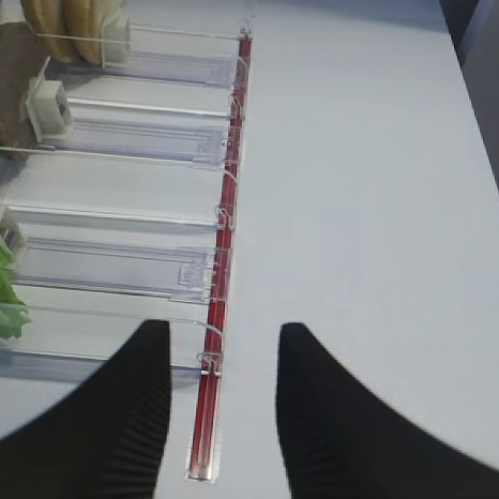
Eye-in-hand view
<question>How far ahead along the tool axis is the red strip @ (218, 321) from the TCP? Use a full sentence.</question>
<answer>Along where the gripper points, the separation between its tips and the red strip is 17.0 cm.</answer>
<question>Compute the lateral displacement of the red strip from the center of the fingertips. Use a full sentence.</question>
<answer>The sideways correction needed to align the end effector with the red strip is 0.6 cm left.</answer>
